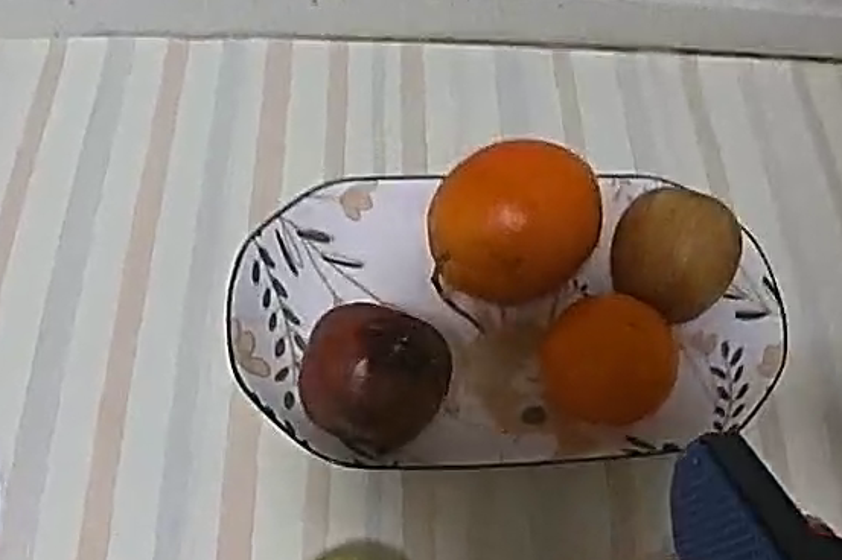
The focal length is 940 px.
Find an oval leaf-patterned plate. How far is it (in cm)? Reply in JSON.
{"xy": [259, 303], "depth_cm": 45.2}
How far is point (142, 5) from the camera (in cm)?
56.8
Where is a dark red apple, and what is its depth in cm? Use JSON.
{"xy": [373, 376], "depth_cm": 37.6}
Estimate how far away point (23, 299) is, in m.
0.474
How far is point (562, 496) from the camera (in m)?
0.410
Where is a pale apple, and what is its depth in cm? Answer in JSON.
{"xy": [675, 250], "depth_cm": 41.8}
